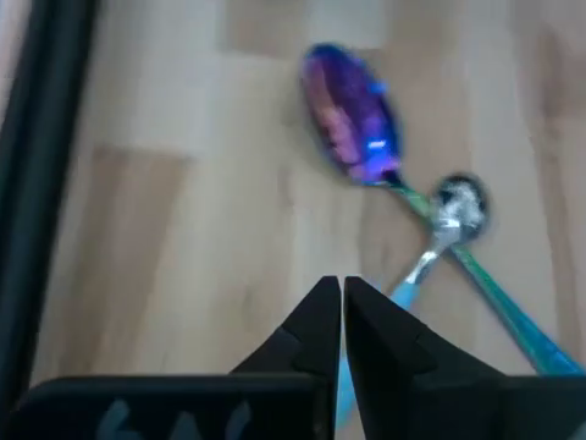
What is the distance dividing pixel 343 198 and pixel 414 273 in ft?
0.15

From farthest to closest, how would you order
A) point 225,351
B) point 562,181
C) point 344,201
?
point 562,181, point 344,201, point 225,351

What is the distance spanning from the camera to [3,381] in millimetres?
133

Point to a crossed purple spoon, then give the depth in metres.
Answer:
[348,115], 0.166 metres

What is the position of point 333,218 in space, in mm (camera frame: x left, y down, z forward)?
(-19, -1, 178)

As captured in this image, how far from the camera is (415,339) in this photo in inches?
2.69

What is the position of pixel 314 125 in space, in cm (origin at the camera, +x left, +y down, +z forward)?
(-0.9, -4.1, 17.2)

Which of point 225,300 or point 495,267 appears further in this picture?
point 495,267

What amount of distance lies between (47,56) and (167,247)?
0.09 m

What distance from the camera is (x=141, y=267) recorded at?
0.529 ft

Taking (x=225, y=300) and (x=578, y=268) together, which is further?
(x=578, y=268)

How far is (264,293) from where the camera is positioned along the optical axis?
16.6 cm

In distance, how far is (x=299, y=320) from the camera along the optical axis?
77 mm

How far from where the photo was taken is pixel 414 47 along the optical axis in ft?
0.67

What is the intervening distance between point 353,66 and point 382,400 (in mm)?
138

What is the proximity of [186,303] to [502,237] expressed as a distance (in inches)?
5.91

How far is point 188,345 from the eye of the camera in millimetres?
158

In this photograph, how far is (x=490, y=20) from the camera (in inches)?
8.49
